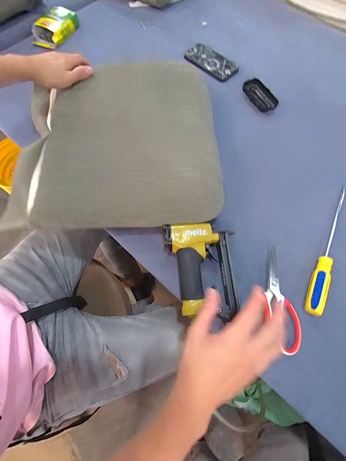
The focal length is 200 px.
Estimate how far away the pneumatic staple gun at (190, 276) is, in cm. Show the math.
Edge pixels: (191, 223), (191, 318)
Physical span parallel to the image plane ≈ 17.8 cm
Apparent span = 318 - 223 = 95 px
Distance from the camera = focal length * physical span / apparent span = 200 * 17.8 / 95 = 37.5 cm
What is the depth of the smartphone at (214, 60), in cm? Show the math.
Edge pixels: (189, 48), (233, 76)
Physical span parallel to the image plane ≈ 15.5 cm
Apparent span = sqrt((233 - 189)^2 + (76 - 48)^2) = 52 px
Distance from the camera = focal length * physical span / apparent span = 200 * 15.5 / 52 = 59.6 cm
